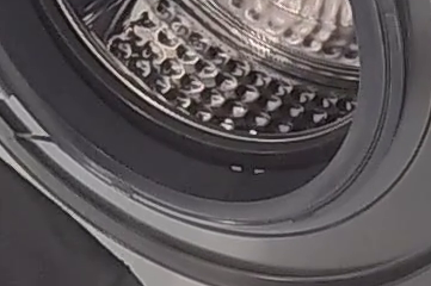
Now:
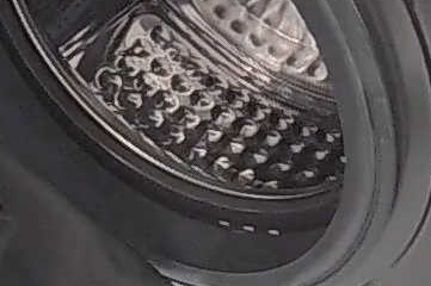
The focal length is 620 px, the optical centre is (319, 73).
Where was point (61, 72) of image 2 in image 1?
[82, 32]
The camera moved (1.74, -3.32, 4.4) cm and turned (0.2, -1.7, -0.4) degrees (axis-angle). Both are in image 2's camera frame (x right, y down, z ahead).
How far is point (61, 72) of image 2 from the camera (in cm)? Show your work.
Same point in image 1: (82, 32)
Lens distortion: too large to triangulate
Estimated depth ≈ 45.6 cm
